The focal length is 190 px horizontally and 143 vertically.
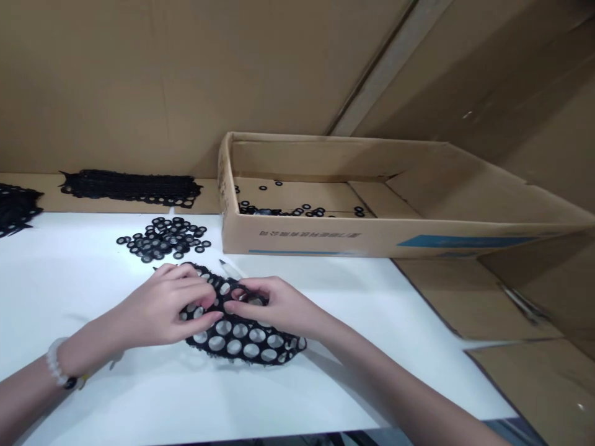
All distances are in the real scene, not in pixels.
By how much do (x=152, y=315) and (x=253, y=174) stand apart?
0.46 meters

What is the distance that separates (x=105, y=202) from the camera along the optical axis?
303mm

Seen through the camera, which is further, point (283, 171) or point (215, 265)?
point (283, 171)

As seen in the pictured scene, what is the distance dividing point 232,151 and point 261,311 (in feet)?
1.34

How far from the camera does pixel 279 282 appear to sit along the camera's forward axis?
241 mm

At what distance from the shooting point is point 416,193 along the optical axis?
614 millimetres

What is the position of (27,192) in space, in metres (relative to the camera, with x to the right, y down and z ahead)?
(-0.524, -0.084, 0.215)

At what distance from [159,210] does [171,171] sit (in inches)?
6.55

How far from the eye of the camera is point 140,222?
0.31 meters

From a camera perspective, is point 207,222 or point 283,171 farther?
point 283,171

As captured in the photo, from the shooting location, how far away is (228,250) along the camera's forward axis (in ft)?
1.08

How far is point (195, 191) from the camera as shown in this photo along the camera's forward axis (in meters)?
0.42

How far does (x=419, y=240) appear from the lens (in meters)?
0.39

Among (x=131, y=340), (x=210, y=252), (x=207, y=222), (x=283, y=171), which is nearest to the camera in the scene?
(x=131, y=340)

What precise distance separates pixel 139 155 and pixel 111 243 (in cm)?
31.6

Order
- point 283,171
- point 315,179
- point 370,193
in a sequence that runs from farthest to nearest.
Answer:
1. point 370,193
2. point 315,179
3. point 283,171

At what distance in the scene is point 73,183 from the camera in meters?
0.29

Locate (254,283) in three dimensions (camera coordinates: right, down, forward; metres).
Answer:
(-0.049, 0.097, 0.235)

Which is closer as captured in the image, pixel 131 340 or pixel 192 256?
pixel 131 340

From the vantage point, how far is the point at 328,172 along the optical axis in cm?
57.6

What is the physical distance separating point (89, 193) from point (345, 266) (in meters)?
0.57

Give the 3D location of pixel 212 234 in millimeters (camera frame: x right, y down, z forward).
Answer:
(-160, 32, 362)

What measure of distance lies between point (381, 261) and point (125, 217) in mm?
516
